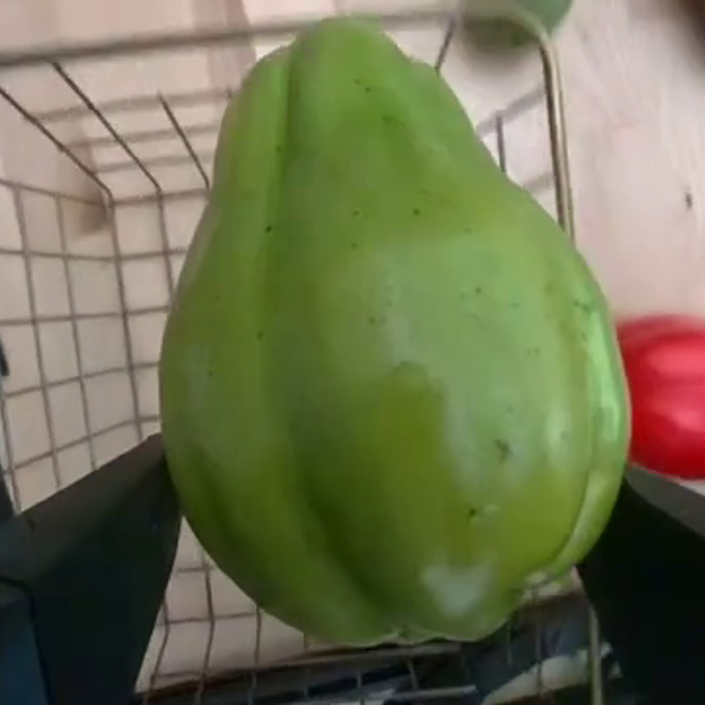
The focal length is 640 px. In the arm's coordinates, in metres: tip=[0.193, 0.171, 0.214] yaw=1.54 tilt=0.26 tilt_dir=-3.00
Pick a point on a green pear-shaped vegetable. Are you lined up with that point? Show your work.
Green pear-shaped vegetable: pixel (390, 353)
Where the gripper would land: (386, 463)
Error right in the picture ~ -0.001 m
Error up in the picture ~ 0.022 m
Picture right, in the arm's axes = (cos(yaw), sin(yaw)) = (cos(1.54), sin(1.54)) = (0.031, 1.000)
Picture up, in the arm's axes = (-sin(yaw), cos(yaw)) = (-1.000, 0.031)
Move = error right * picture right + error up * picture up = -0.001 * (0.031, 1.000) + 0.022 * (-1.000, 0.031) = (-0.022, 0.000) m
Goal = tip + move = (0.193, 0.171) + (-0.022, 0.000) = (0.171, 0.171) m
Length of the move = sqrt((-0.022)**2 + 0.000**2) = 0.022 m
Lined up (within 0.02 m)? 0.022 >= 0.02, so no
